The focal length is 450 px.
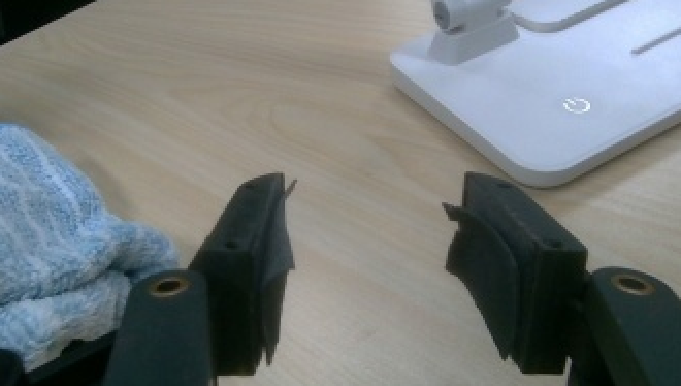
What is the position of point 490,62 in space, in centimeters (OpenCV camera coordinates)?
(7.6, -6.6, 22.5)

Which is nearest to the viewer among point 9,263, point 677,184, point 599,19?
point 9,263

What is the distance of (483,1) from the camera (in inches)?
8.56

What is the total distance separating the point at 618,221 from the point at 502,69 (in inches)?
3.69

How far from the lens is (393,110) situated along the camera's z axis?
23.8 cm

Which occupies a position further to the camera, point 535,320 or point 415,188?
point 415,188

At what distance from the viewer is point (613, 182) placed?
176mm

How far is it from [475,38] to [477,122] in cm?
5.7

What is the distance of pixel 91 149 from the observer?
266 millimetres

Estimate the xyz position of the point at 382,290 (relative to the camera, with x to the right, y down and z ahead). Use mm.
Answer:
(15, 34, 162)

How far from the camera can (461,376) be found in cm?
13.6

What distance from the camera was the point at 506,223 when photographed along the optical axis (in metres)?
0.079

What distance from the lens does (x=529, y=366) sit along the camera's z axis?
7.3 cm

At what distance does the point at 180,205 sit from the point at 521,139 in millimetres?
157

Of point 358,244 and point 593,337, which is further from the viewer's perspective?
point 358,244

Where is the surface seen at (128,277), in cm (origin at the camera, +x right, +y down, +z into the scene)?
(-7.7, 3.1, 16.3)

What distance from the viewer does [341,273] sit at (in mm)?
170

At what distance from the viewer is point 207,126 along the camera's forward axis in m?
0.261

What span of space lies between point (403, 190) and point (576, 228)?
0.222 feet

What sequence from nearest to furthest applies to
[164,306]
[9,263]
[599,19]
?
[164,306]
[9,263]
[599,19]

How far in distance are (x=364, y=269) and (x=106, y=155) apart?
0.584 ft

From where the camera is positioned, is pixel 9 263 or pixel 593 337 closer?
pixel 593 337

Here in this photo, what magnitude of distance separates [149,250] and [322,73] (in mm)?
164
